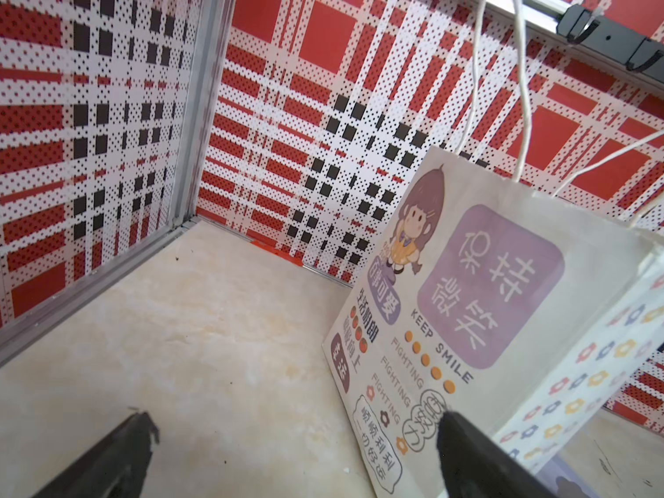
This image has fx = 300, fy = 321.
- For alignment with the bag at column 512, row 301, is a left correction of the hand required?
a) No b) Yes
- a
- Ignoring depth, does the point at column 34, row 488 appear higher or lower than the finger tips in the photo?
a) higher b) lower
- b
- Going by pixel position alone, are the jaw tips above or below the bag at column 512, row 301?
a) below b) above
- a
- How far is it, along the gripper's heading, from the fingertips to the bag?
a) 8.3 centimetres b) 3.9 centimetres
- a
